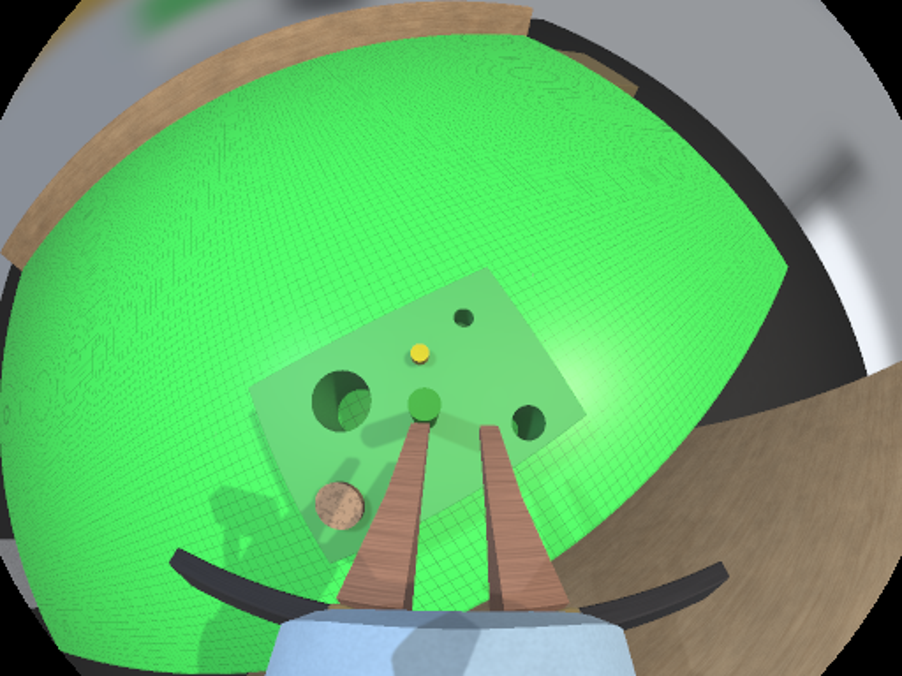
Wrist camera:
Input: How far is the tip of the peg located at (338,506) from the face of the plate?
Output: About 8 millimeters.
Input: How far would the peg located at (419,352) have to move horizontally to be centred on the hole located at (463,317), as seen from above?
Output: About 39 millimeters.
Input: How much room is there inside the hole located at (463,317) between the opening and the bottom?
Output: About 25 millimeters.
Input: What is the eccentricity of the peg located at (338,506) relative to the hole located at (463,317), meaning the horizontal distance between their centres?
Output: About 143 millimeters.
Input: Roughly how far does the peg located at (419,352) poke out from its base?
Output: About 8 millimeters.
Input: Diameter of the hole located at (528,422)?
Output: About 23 millimeters.
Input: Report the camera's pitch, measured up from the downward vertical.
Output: About 21°.
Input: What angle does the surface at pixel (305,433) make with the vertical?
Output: About 90°.
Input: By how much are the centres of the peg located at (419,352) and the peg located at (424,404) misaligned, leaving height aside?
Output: About 39 millimeters.
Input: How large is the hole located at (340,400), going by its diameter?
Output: About 39 millimeters.
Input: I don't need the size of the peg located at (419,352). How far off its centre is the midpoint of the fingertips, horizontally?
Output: About 52 millimeters.
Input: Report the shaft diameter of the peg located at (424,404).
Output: About 14 millimeters.
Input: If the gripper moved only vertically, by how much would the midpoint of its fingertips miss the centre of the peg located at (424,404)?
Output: About 16 millimeters.
